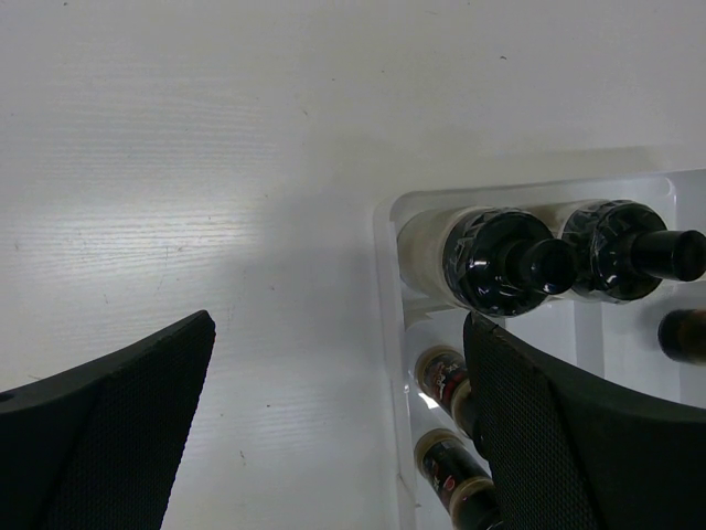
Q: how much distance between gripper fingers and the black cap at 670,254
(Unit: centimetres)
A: 16.7 cm in a straight line.
